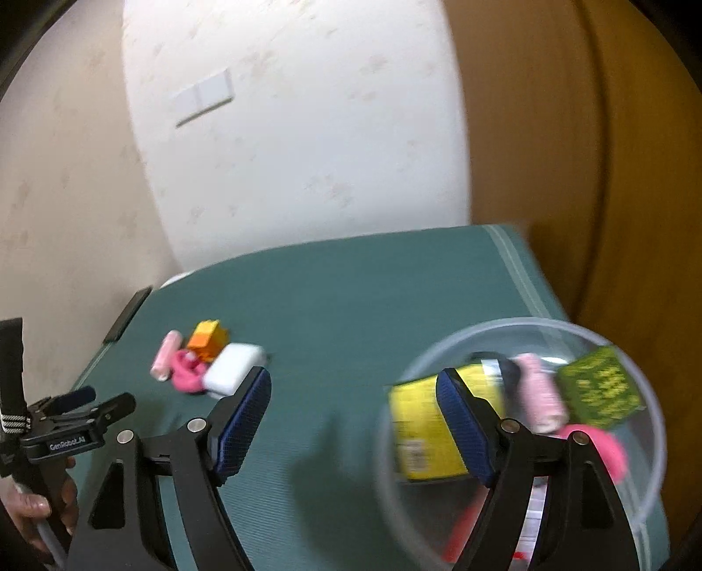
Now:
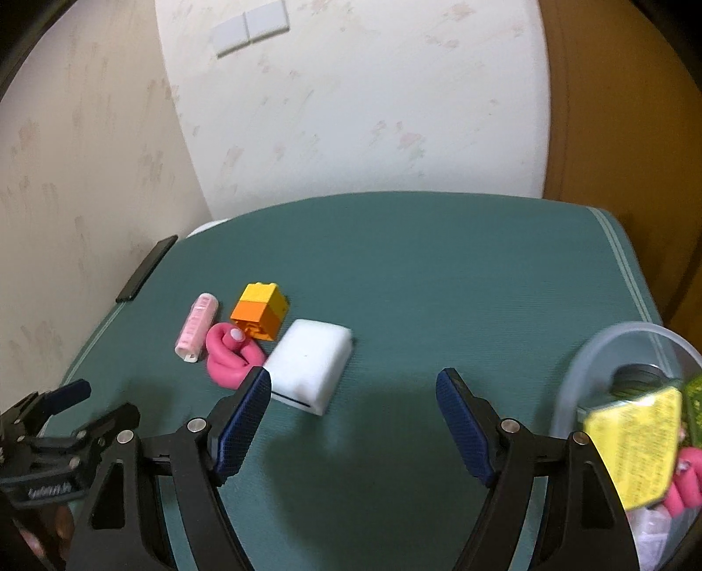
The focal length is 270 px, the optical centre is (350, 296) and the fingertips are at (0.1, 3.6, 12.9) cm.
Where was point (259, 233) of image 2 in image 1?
[212, 284]
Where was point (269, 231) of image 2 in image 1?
[219, 281]
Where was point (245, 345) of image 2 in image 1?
[198, 364]
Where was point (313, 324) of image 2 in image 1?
[238, 345]
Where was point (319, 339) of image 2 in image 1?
[239, 355]
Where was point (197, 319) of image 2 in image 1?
[167, 348]
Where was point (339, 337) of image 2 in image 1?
[253, 353]
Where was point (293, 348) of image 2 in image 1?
[223, 362]
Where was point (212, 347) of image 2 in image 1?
[176, 367]
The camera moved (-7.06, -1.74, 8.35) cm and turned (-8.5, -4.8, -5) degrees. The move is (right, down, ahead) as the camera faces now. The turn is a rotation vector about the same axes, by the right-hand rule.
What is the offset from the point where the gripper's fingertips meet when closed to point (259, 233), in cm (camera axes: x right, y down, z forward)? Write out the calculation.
In image 1: (212, 284)
Lens distortion: too large to triangulate
Depth ≈ 32.6 cm
Right of the camera ≈ -11.7 cm
Down from the camera ≈ -8.0 cm
Offset = (right, down, depth) − fingertips = (-11.7, -8.0, 32.6) − (0.1, 3.6, 12.9) = (-11.8, -11.6, 19.7) cm
Would closing now pinch that exact spot? no
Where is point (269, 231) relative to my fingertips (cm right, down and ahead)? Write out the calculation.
In image 1: (219, 281)
Lens distortion: too large to triangulate
Depth ≈ 32.3 cm
Right of the camera ≈ -10.3 cm
Down from the camera ≈ -8.1 cm
Offset = (right, down, depth) − fingertips = (-10.3, -8.1, 32.3) − (0.1, 3.6, 12.9) = (-10.4, -11.7, 19.4) cm
Would closing now pinch that exact spot? no
